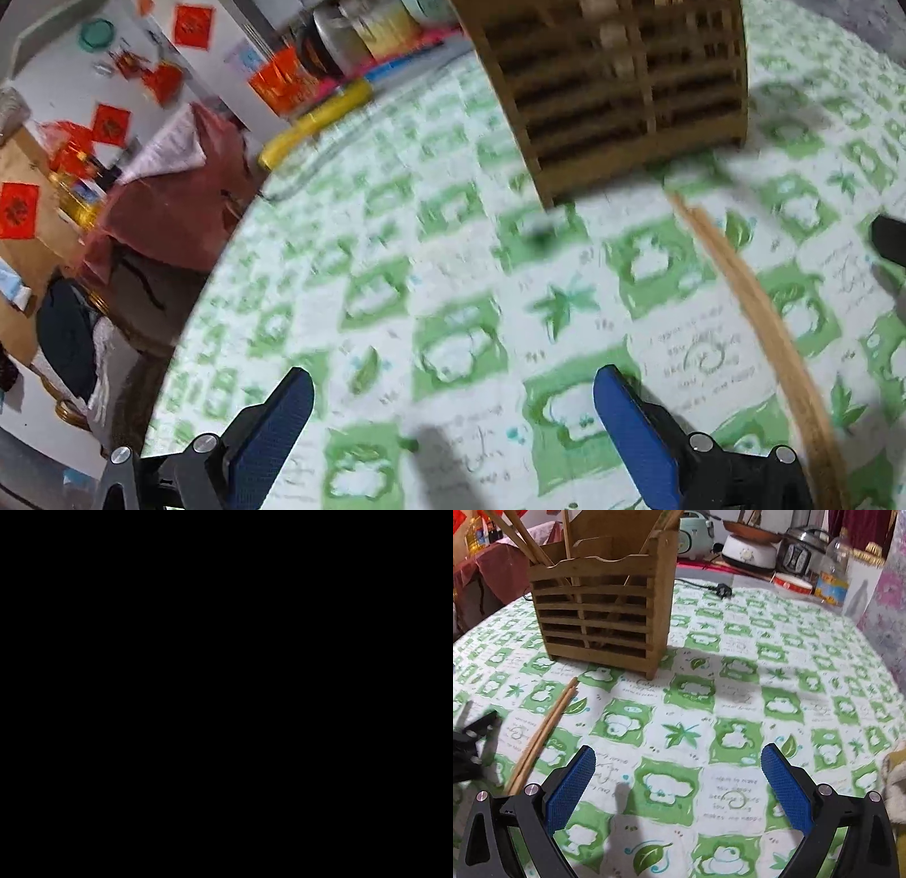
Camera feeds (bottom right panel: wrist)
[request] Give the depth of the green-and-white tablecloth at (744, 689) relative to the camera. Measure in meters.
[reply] Roughly 0.20m from the viewpoint.
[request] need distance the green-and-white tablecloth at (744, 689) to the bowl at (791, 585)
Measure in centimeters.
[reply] I get 45cm.
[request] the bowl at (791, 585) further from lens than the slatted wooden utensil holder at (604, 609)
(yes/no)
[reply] Yes
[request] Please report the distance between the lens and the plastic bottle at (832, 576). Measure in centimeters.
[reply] I'd estimate 40cm.
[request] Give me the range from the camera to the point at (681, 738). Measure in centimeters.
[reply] Close to 15cm.
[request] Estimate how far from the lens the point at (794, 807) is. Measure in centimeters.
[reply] 7cm, roughly.
